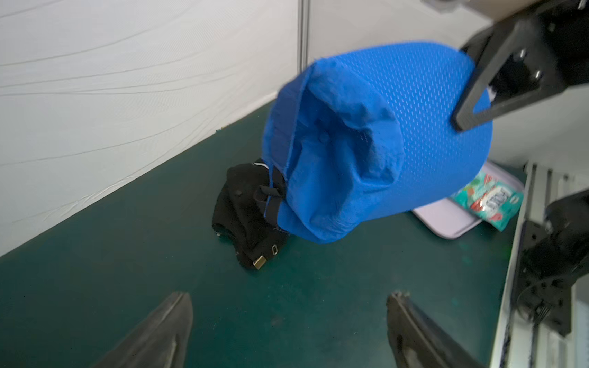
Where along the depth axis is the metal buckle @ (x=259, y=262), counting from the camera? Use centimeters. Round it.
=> 41cm.
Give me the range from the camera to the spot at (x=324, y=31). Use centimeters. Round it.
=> 75cm.
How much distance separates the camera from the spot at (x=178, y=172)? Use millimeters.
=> 553mm.
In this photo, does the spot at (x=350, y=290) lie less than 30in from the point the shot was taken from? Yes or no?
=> Yes.
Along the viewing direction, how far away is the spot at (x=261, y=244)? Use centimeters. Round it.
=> 41cm.
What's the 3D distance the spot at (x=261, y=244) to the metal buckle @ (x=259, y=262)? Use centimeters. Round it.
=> 3cm.
